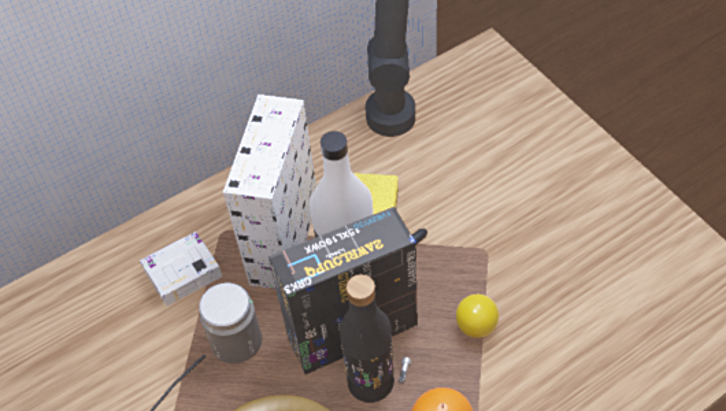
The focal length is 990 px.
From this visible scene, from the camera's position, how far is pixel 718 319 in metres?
1.29

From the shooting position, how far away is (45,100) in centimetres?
144.0

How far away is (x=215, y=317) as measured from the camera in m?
1.23

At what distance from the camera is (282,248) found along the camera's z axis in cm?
127.7

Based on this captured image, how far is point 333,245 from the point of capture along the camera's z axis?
1.16 m

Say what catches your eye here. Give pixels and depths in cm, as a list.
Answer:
- bottle (366, 344): 113.8 cm
- box (326, 276): 113.5 cm
- ball (477, 315): 125.9 cm

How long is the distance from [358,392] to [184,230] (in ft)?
1.21

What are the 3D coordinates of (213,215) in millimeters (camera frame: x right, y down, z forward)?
(-213, 15, 1443)

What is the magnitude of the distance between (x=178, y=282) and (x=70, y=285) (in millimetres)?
157

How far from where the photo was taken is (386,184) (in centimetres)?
141.7

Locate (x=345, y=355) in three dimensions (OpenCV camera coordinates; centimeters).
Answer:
(-2.0, 17.8, 117.8)

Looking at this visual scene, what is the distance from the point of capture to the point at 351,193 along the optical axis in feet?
3.85

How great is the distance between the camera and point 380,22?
1.35 meters
